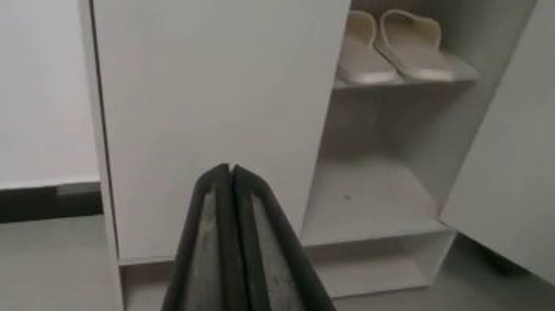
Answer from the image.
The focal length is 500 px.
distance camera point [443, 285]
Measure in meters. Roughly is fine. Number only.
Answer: 0.85
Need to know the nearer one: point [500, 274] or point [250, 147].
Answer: point [250, 147]
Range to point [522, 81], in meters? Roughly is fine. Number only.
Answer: 0.63
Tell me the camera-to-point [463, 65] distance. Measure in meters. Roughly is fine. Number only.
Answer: 0.71
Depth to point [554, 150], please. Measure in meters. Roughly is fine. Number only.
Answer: 0.64
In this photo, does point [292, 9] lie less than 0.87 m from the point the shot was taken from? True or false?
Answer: true
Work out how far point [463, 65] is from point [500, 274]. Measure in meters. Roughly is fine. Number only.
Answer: 0.38
